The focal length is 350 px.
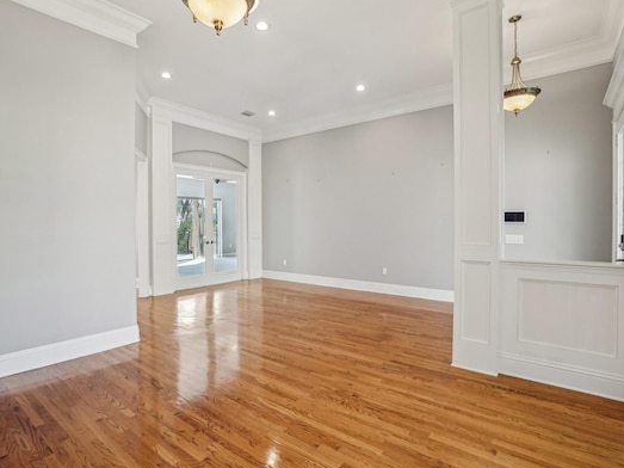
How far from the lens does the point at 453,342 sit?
10.9 ft

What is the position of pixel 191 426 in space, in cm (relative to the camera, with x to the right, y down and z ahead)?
(-80, 126, 221)

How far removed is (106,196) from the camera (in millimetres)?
3615

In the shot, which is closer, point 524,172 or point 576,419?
point 576,419

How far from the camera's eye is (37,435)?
6.77 ft

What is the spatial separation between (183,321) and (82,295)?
1471 millimetres

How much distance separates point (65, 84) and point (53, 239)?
1531 mm

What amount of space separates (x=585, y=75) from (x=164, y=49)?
5503mm

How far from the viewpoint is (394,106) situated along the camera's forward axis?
6545mm

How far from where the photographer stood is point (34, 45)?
308 centimetres

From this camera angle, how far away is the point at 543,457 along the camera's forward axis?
2035 mm

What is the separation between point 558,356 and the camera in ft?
9.83

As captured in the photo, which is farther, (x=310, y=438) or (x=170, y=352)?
(x=170, y=352)

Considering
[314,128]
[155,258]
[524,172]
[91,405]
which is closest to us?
[91,405]

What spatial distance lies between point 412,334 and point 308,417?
2.25 metres

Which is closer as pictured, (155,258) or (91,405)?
(91,405)

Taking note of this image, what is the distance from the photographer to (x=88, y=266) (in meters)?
3.45

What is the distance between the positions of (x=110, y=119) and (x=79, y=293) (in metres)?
1.86

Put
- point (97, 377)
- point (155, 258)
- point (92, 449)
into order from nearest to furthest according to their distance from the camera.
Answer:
point (92, 449) < point (97, 377) < point (155, 258)

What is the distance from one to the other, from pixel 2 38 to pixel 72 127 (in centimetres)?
84

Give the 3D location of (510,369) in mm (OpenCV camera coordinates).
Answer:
(1711, 1182, 3154)

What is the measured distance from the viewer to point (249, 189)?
8.31 m

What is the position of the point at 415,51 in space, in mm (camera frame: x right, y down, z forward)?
(1340, -2382, 4737)
